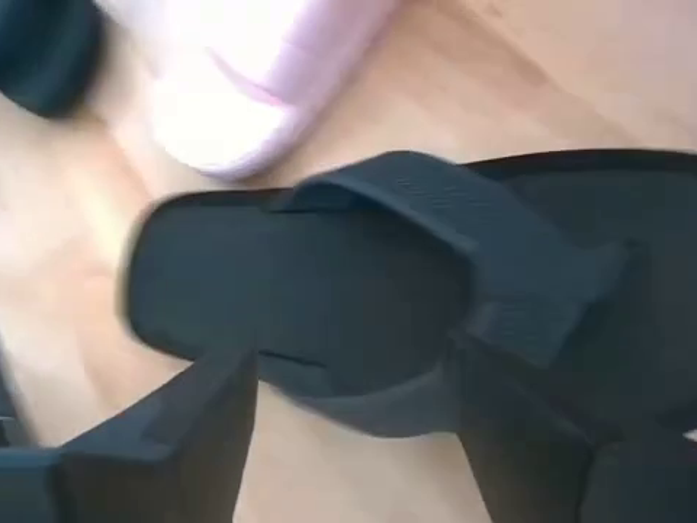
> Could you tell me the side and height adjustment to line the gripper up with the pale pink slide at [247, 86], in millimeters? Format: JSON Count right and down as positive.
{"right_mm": -43, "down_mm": -57}
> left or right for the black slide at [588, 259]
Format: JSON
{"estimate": "right"}
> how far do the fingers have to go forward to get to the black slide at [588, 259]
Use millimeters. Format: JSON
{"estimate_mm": 61}
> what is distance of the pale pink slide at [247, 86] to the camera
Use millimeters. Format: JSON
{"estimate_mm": 234}
